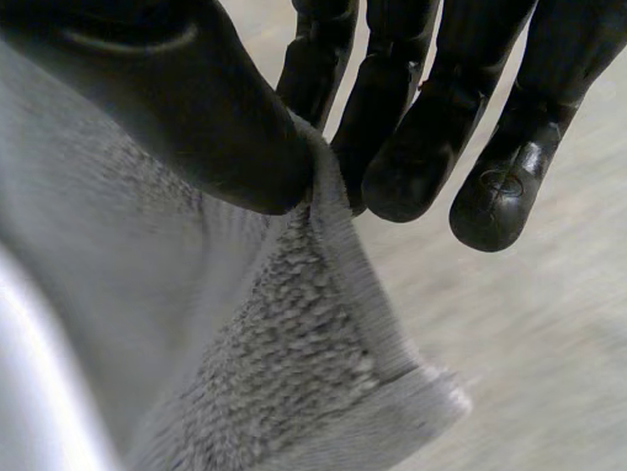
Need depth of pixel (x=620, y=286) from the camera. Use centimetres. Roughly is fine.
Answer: 51 centimetres
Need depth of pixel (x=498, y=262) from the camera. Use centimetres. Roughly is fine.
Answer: 55 centimetres
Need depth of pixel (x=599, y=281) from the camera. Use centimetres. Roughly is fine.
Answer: 52 centimetres
